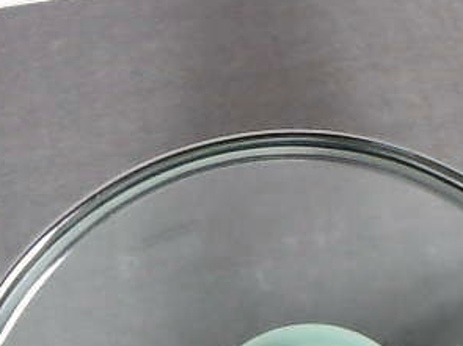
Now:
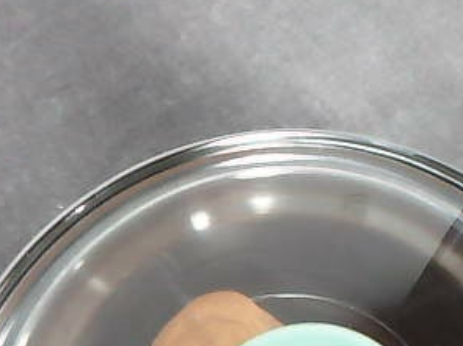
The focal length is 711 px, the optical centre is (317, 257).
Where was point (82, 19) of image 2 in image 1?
out of view
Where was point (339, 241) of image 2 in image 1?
out of view
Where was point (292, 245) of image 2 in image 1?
out of view
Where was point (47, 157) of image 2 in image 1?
out of view
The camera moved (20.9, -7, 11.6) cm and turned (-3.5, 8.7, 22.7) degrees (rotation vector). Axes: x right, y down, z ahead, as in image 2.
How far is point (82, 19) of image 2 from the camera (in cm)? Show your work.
Match in image 1: out of view, so can't triangulate
Estimated depth ~ 39.0 cm
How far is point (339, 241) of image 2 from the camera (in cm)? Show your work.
Match in image 1: out of view, so can't triangulate
Estimated depth ~ 18.8 cm
